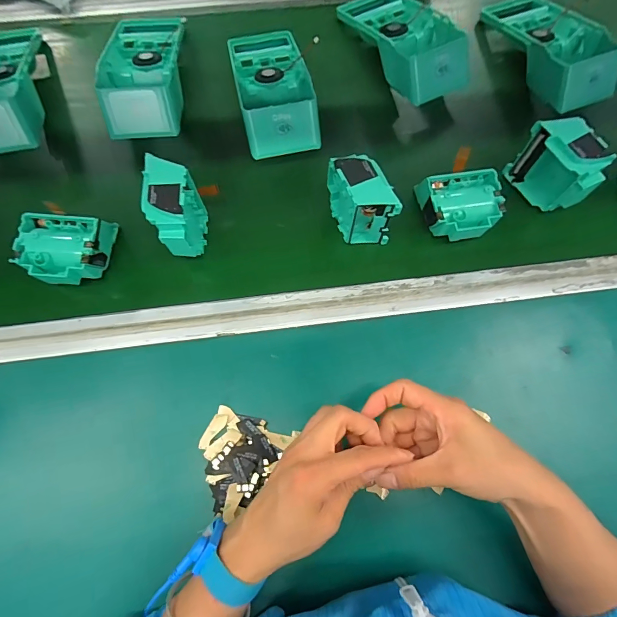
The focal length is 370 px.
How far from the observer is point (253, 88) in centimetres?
46.5

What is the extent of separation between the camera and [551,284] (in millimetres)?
391

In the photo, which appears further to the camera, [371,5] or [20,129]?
[371,5]

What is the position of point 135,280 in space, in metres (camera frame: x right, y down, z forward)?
(-0.188, -0.027, 0.412)

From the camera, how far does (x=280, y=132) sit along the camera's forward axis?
41.7 centimetres

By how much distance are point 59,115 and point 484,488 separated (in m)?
0.62

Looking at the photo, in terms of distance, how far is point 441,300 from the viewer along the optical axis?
38.5 centimetres

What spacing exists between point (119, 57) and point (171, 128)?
0.12 metres

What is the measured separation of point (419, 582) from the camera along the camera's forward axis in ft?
0.76

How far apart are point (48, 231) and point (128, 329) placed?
12.2cm

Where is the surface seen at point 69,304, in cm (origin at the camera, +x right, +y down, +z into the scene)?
(-25.5, -0.1, 40.2)

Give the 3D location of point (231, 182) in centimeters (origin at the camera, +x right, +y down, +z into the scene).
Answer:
(-8.4, -13.8, 43.4)

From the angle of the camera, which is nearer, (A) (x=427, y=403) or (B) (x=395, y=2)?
(A) (x=427, y=403)

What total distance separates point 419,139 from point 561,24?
236 millimetres

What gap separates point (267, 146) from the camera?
0.42 meters

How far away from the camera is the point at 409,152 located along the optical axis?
458mm

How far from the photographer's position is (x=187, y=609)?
241 millimetres

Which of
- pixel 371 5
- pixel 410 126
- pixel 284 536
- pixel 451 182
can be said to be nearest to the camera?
pixel 284 536

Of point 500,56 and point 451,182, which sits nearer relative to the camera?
point 451,182

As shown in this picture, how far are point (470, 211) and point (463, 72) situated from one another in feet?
0.59

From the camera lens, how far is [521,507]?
249mm

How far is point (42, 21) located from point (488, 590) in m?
0.82

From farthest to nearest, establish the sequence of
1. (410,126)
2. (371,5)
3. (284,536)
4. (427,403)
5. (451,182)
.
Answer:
(371,5) > (410,126) > (451,182) > (427,403) > (284,536)
